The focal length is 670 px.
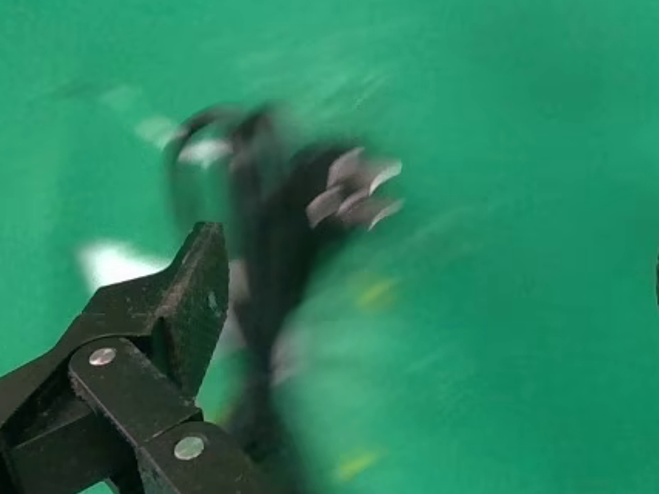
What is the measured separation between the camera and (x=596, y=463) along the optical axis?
0.246 metres

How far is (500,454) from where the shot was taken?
0.840 ft

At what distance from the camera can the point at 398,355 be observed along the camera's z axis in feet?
0.876

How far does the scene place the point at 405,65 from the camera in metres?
0.266

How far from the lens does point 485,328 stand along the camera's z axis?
25.8 cm

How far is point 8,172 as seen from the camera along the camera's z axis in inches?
12.29

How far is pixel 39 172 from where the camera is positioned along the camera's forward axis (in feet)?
1.012

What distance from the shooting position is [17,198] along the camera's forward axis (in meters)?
0.311

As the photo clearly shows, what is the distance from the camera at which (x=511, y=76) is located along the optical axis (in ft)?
0.836
